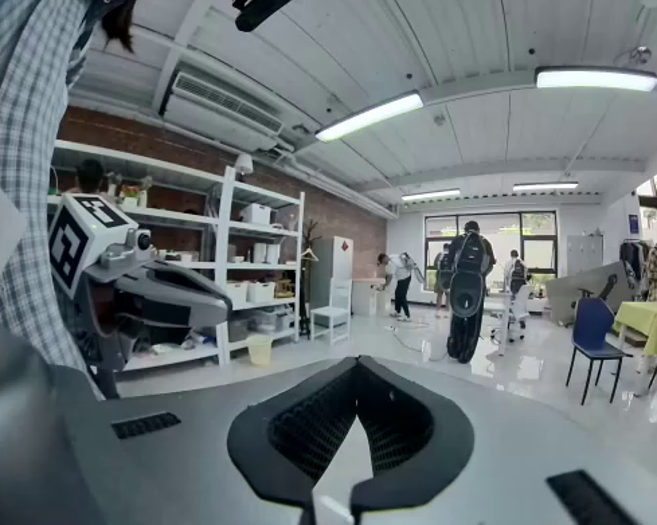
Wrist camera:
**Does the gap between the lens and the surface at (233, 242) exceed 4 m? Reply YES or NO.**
NO

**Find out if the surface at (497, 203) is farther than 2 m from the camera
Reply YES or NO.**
YES

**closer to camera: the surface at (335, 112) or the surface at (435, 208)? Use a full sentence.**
Between the surface at (335, 112) and the surface at (435, 208), the one that comes first in depth is the surface at (335, 112).

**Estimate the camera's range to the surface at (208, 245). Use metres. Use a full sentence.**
The surface at (208, 245) lies at roughly 2.32 m from the camera.

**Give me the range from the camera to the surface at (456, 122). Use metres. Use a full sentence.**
The surface at (456, 122) is at a depth of 1.94 m.

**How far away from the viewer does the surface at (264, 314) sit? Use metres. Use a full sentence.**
The z-distance from the camera to the surface at (264, 314) is 2.36 m.

